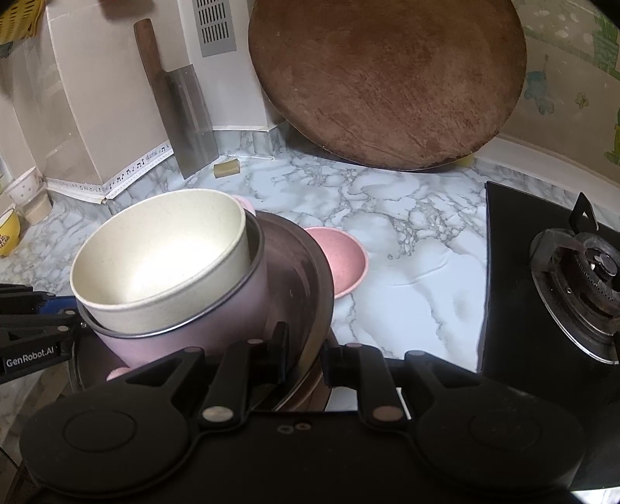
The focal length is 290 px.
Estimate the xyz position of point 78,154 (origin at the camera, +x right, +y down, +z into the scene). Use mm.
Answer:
(-358, -173, 326)

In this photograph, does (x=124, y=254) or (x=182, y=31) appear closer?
(x=124, y=254)

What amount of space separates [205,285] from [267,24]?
390mm

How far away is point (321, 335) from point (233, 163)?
16.33 inches

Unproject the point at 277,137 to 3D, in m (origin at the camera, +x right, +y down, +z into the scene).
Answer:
(-0.048, -0.221, 0.473)

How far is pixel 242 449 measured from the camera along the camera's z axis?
46 millimetres

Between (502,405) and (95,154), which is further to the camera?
(95,154)

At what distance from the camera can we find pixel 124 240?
15.7 centimetres

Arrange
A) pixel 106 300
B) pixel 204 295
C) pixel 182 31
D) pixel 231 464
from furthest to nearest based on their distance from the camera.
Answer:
pixel 182 31, pixel 106 300, pixel 204 295, pixel 231 464

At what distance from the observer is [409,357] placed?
0.290 ft

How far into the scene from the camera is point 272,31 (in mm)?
305

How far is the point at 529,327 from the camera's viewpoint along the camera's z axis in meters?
0.205

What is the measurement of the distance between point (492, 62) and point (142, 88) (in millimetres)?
507

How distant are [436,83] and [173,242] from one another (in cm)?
35.7

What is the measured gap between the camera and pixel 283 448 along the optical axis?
0.047 metres

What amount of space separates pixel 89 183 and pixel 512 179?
0.723m

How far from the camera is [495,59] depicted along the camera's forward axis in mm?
230

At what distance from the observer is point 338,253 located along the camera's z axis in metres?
0.235

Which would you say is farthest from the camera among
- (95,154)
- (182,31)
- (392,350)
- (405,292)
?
(182,31)

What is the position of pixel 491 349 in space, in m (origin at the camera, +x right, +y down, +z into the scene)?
(0.158, 0.073, 0.200)

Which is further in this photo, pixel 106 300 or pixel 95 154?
pixel 95 154

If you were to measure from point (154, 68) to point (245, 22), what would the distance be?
0.521 ft

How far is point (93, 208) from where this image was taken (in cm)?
39.3
